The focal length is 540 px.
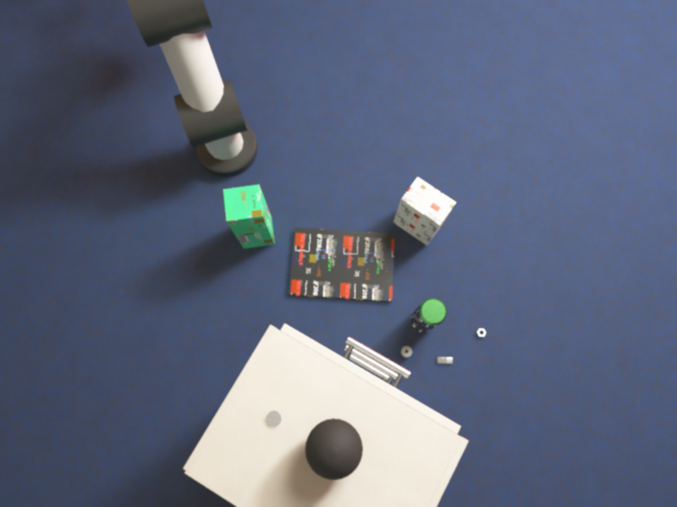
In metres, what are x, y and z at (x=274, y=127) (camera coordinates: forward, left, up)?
(1.272, 0.151, 0.299)

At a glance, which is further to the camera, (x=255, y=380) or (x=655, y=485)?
(x=655, y=485)

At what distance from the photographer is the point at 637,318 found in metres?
1.162

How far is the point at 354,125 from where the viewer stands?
1.274 m

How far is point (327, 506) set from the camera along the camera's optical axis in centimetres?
66.9

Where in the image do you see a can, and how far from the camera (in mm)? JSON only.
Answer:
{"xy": [428, 315], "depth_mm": 1027}

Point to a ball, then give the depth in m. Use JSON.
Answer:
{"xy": [333, 449], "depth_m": 0.619}

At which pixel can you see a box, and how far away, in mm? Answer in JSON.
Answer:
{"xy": [423, 210], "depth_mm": 1061}

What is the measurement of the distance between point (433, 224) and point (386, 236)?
0.151 meters

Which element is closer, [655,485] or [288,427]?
[288,427]

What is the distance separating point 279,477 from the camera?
2.222 feet

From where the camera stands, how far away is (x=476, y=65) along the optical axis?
1.315m

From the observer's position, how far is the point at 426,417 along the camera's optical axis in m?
0.696

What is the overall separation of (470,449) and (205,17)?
0.953 meters

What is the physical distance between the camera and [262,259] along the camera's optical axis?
46.91 inches

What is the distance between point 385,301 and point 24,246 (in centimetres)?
80.8

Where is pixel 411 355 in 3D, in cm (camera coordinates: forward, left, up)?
(114.1, -15.5, -21.6)

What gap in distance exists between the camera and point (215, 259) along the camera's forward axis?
119.1 cm

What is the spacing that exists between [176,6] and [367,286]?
25.38 inches

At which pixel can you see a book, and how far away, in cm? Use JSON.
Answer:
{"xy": [342, 264], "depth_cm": 117.7}

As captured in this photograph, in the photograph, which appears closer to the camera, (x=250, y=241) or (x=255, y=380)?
(x=255, y=380)
